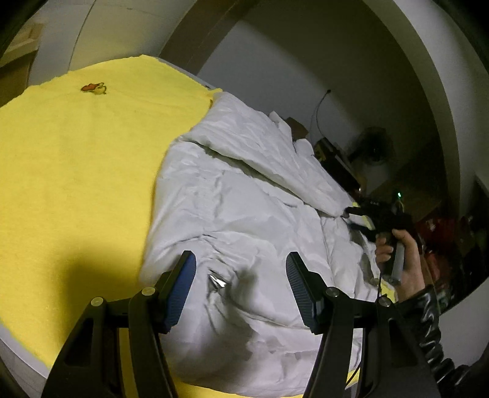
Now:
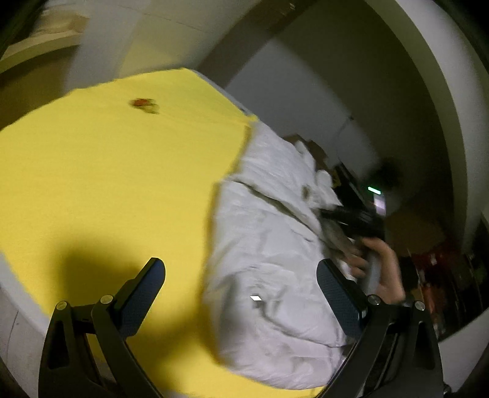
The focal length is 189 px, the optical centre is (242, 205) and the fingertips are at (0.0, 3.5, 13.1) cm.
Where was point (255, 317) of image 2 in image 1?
[214, 301]
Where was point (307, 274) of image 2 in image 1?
[288, 242]
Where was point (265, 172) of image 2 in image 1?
[225, 133]
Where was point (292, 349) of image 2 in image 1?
[282, 343]
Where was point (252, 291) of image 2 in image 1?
[204, 267]
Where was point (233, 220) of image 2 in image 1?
[179, 179]
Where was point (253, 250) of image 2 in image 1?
[207, 214]
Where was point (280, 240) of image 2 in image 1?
[246, 201]
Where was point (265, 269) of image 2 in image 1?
[224, 239]
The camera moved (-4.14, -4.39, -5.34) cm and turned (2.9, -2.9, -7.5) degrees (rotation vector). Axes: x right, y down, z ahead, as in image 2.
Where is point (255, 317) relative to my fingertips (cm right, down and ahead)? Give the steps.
In image 1: (214, 301)
Lens distortion: too large to triangulate
Depth by eye: about 18.2 cm
Right of the camera: about 1.5 cm
Down from the camera: about 12.3 cm
From the fingertips = (right, down, depth) - fingertips = (1.5, 12.3, 18.2) - (0.0, 3.5, 13.1) = (1.5, 8.8, 5.1) cm
Is that point where the fingertips would close? no
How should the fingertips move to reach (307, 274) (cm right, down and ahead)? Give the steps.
In image 1: (288, 242)
Lens distortion: too large to triangulate
Depth by eye: about 27.8 cm
Right of the camera: about 10.4 cm
Down from the camera: about 11.1 cm
From the fingertips = (right, down, depth) - fingertips = (10.4, 11.1, 27.8) - (0.0, 3.5, 13.1) = (10.4, 7.6, 14.7) cm
Is that point where the fingertips would close? no
